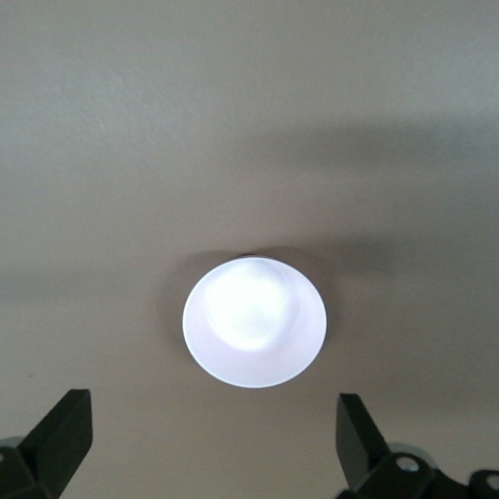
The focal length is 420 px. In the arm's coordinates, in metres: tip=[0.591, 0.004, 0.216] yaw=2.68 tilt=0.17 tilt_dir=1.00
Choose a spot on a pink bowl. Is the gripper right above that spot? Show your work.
Pink bowl: pixel (255, 322)
Going straight down, the gripper lands at: (233, 267)
Error right in the image: about 0.018 m
Error up in the image: about -0.052 m
Image right, in the arm's axes = (cos(yaw), sin(yaw)) = (cos(2.68), sin(2.68)) = (-0.895, 0.445)
Image up, in the arm's axes = (-sin(yaw), cos(yaw)) = (-0.445, -0.895)
Move = error right * image right + error up * image up = 0.018 * (-0.895, 0.445) + (-0.052) * (-0.445, -0.895) = (0.007, 0.055) m
New position = tip + move = (0.591, 0.004) + (0.007, 0.055) = (0.598, 0.059) m
Length of the move = sqrt(0.007^2 + 0.055^2) = 0.055 m
Lined up (within 0.02 m)? 0.055 >= 0.02, so no
